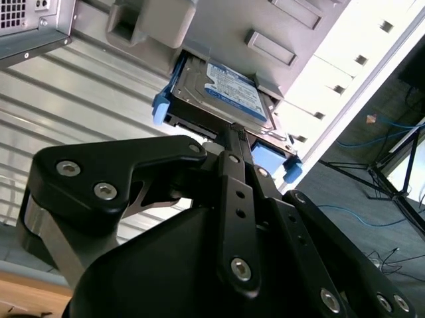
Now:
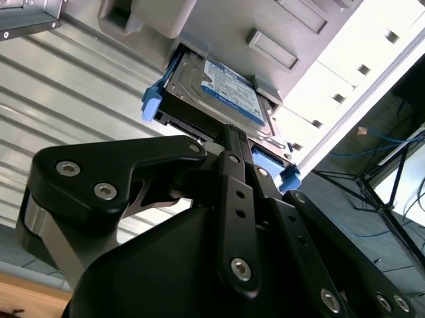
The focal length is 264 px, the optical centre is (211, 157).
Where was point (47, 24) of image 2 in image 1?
[60, 42]
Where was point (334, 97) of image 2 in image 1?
[334, 89]
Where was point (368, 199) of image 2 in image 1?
[381, 187]
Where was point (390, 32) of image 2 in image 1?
[385, 22]
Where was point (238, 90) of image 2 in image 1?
[239, 89]
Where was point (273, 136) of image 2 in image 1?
[275, 129]
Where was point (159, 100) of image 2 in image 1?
[167, 104]
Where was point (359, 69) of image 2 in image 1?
[357, 60]
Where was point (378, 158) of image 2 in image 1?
[389, 145]
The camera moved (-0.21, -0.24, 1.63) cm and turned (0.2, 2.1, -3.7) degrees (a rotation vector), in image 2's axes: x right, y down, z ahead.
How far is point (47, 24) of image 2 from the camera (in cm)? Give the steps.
Same point in image 1: (60, 42)
Lens distortion: small
Corrected for the turn = (60, 42) rotated by (-0.2, -2.1, 3.7) degrees = (55, 31)
Shift in x = 55 - 47 = 8 px, too small to triangulate
Depth by eye ~ 25.3 cm
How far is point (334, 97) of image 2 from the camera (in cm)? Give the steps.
Same point in image 1: (334, 89)
Lens distortion: small
Corrected for the turn = (334, 89) rotated by (-0.2, -2.1, 3.7) degrees = (326, 99)
Shift in x = 326 - 334 = -8 px, too small to triangulate
Depth by eye ~ 31.8 cm
